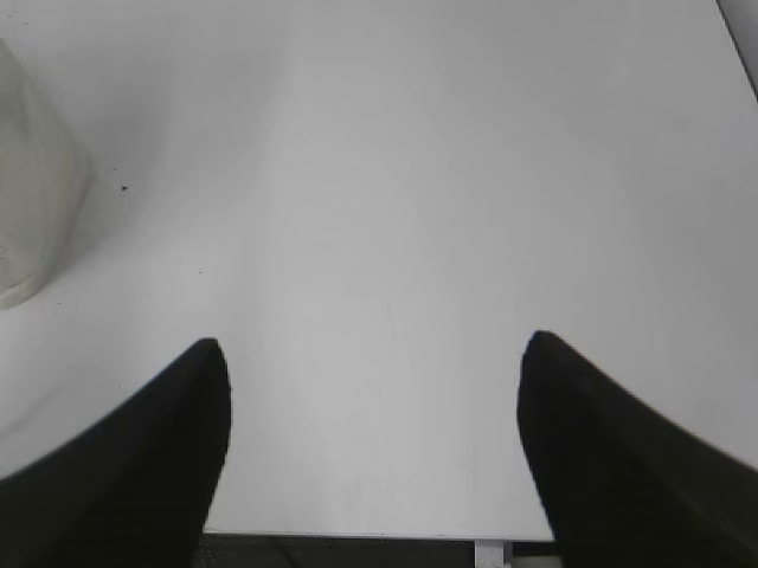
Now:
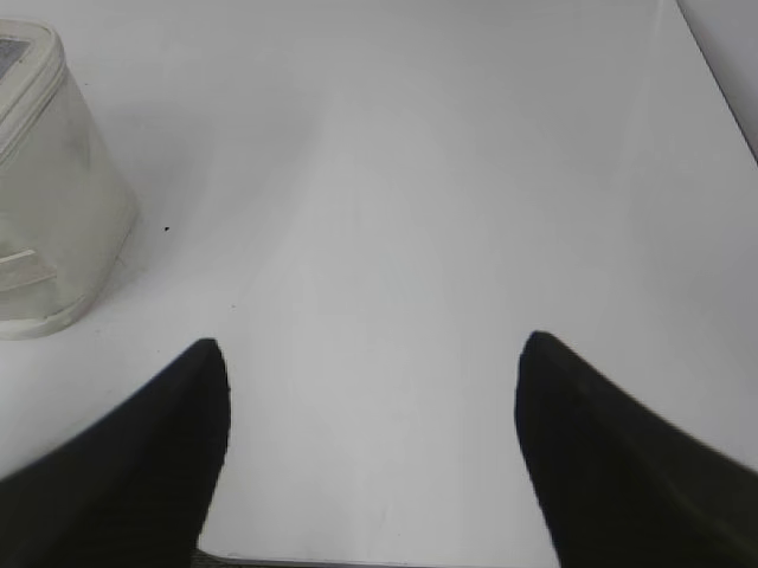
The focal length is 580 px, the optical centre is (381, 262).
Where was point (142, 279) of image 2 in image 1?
[102, 246]
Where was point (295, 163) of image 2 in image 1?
[260, 111]
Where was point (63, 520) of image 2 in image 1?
on the gripper
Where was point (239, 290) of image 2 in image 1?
[206, 255]
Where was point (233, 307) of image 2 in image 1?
[200, 273]
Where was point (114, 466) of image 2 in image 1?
on the gripper
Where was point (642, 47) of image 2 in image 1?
out of view
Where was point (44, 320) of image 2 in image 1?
[3, 293]
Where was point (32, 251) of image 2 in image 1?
out of view
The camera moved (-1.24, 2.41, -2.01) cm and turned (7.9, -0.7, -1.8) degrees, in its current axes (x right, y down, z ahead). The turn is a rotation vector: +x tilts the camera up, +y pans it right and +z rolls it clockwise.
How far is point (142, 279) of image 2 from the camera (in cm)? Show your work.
In image 1: (102, 246)
Lens distortion: small
With the camera's turn undone = (102, 246) rotated by (-7.9, 0.7, 1.8) degrees = (109, 317)
Parallax in y = 317 − 279 = 38 px
Pixels from centre = 317 − 262 = 55 px
Depth = (focal length × move down − pixels from centre × move ahead) ÷ parallax = (580 × 2.41 − 55 × (-2.01)) ÷ 38 = (1397.8 − (-110.55)) ÷ 38 = 1508.35 ÷ 38 = 39.7 cm
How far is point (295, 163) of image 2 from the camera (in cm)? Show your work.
In image 1: (260, 111)
Lens distortion: small
With the camera's turn undone = (260, 111) rotated by (-7.9, 0.7, 1.8) degrees = (274, 191)
Parallax in y = 191 − 163 = 28 px
Pixels from centre = 191 − 262 = -71 px
Depth = (focal length × move down − pixels from centre × move ahead) ÷ parallax = (580 × 2.41 − (-71) × (-2.01)) ÷ 28 = (1397.8 − 142.71) ÷ 28 = 1255.09 ÷ 28 = 44.8 cm
